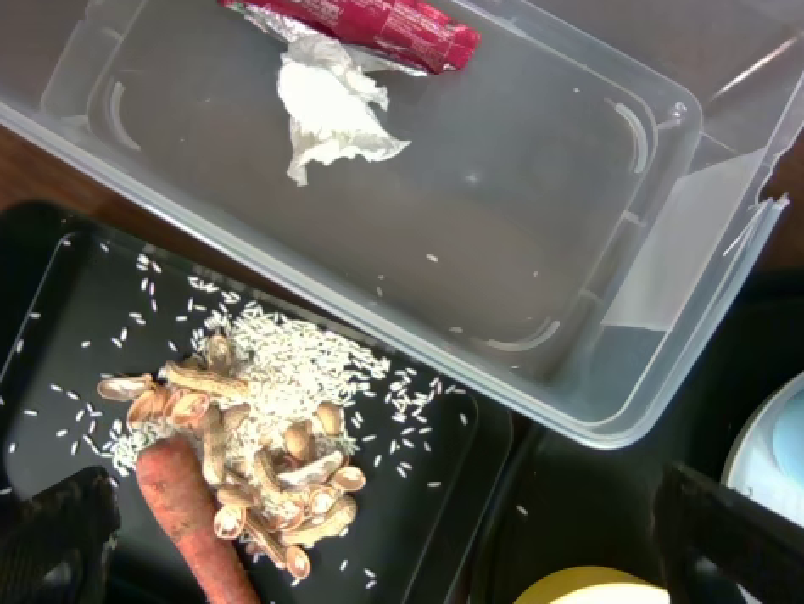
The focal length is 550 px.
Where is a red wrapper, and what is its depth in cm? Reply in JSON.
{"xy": [384, 21], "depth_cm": 29.5}
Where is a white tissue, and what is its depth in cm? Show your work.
Location: (328, 92)
Edges: (309, 34), (348, 159)
Size in the image = √((348 − 309)² + (159 − 34)²) = 131 px
Actual size ≈ 6.2 cm
Distance from the camera = focal length × actual size / size in the image = 550 × 6.2 / 131 = 26.0 cm
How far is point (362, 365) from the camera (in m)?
0.296
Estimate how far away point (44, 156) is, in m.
0.310
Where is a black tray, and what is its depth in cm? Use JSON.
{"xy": [53, 290], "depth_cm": 30.3}
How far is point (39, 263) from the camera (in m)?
0.300
